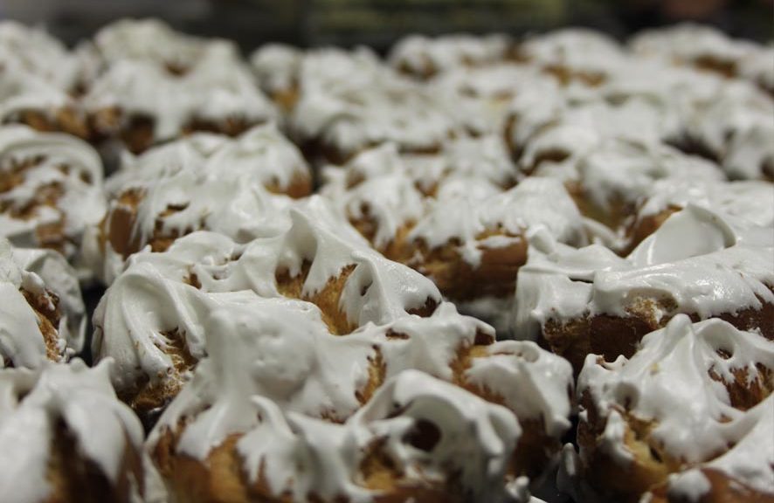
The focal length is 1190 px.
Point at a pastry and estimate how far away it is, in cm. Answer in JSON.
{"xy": [197, 195], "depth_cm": 41.3}
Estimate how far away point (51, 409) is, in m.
0.290
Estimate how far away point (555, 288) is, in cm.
36.2
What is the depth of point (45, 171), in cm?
45.3
